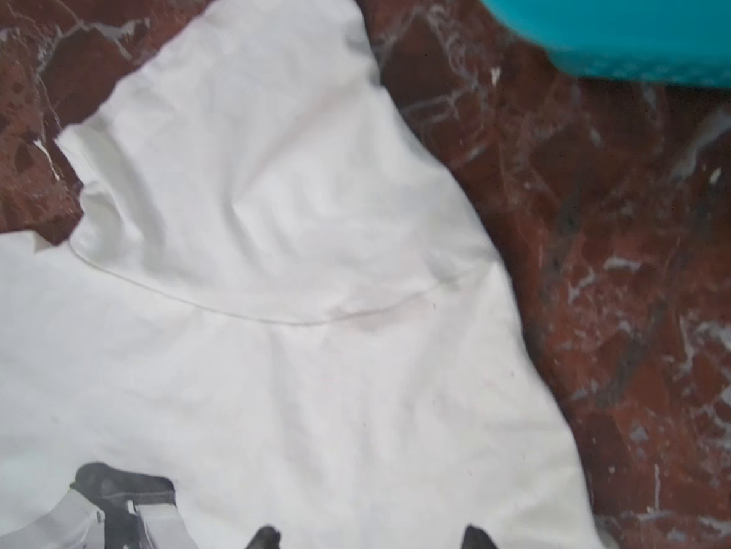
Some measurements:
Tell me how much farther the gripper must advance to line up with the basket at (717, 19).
The basket at (717, 19): 0.040 meters.
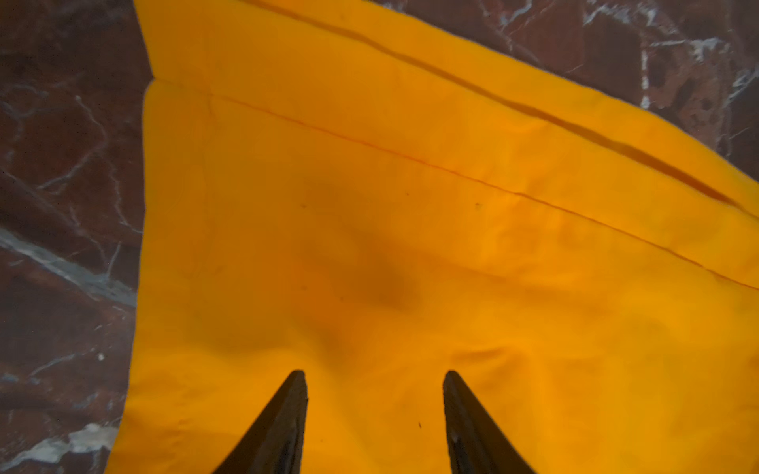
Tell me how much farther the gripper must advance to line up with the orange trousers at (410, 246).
The orange trousers at (410, 246): 0.045 meters.
